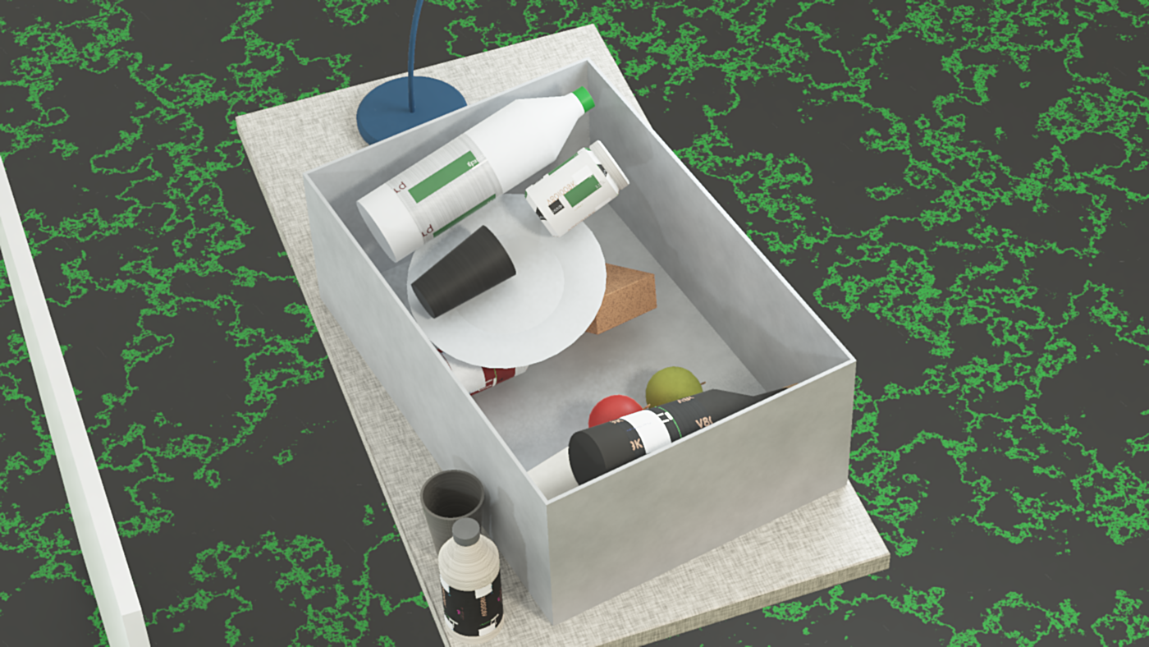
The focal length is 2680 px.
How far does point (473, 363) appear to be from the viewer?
319.0 centimetres

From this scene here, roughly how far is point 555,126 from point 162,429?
4.310ft

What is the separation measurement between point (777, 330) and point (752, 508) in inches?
8.61

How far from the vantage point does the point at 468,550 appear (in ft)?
9.62

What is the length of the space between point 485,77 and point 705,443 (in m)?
0.89

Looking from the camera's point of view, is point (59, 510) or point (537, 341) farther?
point (59, 510)

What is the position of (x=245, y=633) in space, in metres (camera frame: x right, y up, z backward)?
(-0.496, -0.467, -4.041)

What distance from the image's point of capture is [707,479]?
3.01 m

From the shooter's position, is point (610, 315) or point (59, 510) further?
point (59, 510)

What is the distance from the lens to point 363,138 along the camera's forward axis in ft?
11.76

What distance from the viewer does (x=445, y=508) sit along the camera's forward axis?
3.11 metres

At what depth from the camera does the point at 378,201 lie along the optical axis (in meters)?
3.21

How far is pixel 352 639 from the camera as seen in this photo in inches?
158.59

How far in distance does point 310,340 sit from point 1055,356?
1224 mm

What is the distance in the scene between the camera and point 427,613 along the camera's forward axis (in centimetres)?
405.6

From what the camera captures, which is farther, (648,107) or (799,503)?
(648,107)

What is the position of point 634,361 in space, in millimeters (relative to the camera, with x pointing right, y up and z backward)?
(74, -47, -3307)
